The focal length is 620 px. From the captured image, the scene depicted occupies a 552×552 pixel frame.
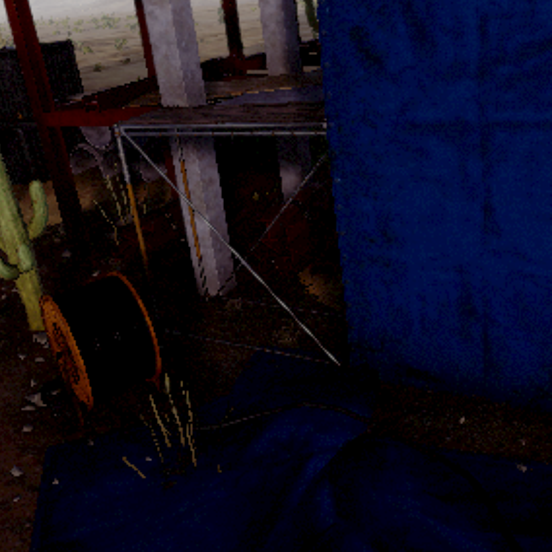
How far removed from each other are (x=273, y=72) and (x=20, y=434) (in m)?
9.74

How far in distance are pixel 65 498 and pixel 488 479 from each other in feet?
17.6

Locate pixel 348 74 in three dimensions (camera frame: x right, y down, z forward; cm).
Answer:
(94, -260, 789)

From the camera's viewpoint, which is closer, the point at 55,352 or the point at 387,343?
the point at 387,343

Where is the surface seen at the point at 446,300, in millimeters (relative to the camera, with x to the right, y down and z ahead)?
(2349, 317, 8567)

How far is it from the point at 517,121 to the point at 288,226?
20.8 ft

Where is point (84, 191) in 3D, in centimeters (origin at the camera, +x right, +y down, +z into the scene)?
(-649, -291, 2109)

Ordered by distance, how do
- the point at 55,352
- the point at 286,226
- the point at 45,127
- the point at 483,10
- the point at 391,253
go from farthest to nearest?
the point at 45,127 → the point at 286,226 → the point at 55,352 → the point at 391,253 → the point at 483,10

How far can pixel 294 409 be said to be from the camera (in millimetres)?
8655

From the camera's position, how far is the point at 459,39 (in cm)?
706

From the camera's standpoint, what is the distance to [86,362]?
857 centimetres

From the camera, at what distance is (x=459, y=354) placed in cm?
882

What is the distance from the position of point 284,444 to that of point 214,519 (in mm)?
1269

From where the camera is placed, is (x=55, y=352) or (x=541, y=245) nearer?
(x=541, y=245)

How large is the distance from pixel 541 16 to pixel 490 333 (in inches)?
159

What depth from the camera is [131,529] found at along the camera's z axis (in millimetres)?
7552

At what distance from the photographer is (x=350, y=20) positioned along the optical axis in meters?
7.58

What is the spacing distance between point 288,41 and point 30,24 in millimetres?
5716

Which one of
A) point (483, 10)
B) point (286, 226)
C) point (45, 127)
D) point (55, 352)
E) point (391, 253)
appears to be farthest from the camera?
point (45, 127)

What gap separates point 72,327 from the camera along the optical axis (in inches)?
338

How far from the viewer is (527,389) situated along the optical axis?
853 centimetres

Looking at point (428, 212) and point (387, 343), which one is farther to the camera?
point (387, 343)

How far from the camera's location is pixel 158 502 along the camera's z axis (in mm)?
7898
